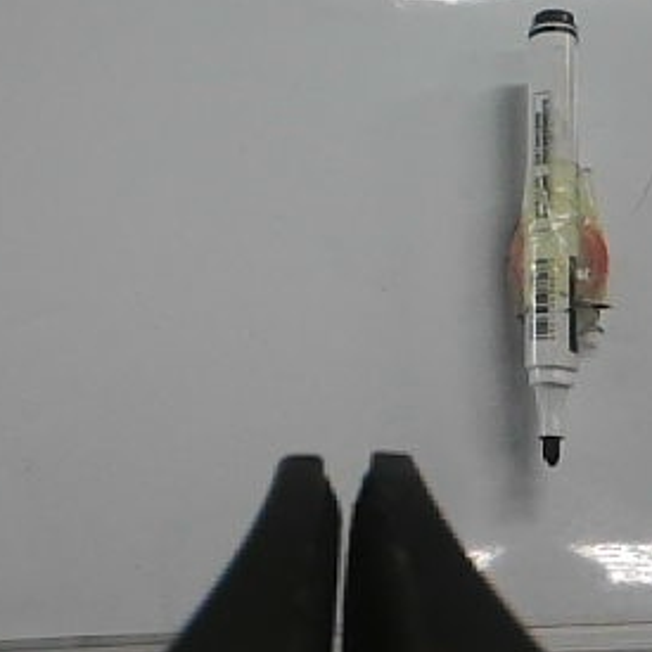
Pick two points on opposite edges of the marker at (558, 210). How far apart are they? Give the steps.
Actual span ≈ 13.5 cm
Edges: (558, 10), (558, 458)
Apparent span = 458 - 10 = 448 px
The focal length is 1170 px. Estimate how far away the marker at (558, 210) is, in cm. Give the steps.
Depth = focal length × actual span / apparent span = 1170 × 13.5 / 448 = 35.3 cm
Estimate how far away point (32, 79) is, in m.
0.37
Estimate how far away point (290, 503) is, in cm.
10.2
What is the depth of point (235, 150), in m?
0.37
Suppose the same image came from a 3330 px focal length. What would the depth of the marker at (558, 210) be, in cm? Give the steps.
Depth = focal length × actual span / apparent span = 3330 × 13.5 / 448 = 100.3 cm
